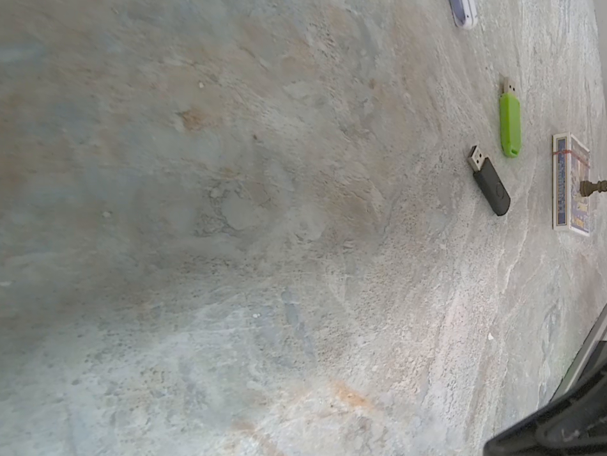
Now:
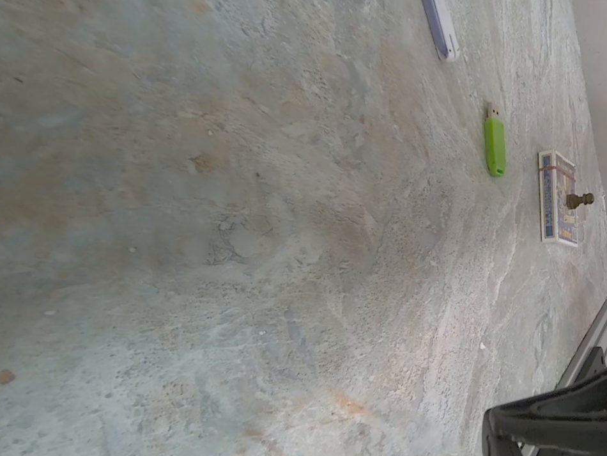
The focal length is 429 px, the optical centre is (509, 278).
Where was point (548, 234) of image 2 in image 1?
[560, 221]
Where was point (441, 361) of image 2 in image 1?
[448, 351]
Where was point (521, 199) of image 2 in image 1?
[534, 183]
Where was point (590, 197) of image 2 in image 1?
[605, 185]
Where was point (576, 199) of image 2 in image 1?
[590, 186]
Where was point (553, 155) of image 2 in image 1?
[568, 138]
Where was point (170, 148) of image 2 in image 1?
[154, 99]
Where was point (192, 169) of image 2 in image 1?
[180, 126]
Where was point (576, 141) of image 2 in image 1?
[590, 126]
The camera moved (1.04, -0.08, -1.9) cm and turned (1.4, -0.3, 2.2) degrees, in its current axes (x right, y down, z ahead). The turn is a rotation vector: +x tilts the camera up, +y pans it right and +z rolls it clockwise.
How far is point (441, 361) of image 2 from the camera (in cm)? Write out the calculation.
Same point in image 1: (448, 351)
Lens distortion: small, but non-square pixels can throw off triangulation
Depth ≈ 28.5 cm
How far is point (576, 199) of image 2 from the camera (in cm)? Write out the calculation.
Same point in image 1: (590, 186)
Lens distortion: small
With the camera's turn undone = (590, 186) rotated by (-1.4, 0.3, -2.2) degrees = (589, 194)
Shift in x = 589 − 576 = 13 px
Pixels from centre = 589 − 509 = 80 px
Depth = (focal length × move right − pixels from centre × move ahead) / shift = (429 × 1.04 − 80 × (-1.9)) / 13 = (446.16 − (-152)) / 13 = 598.16 / 13 = 46.0 cm
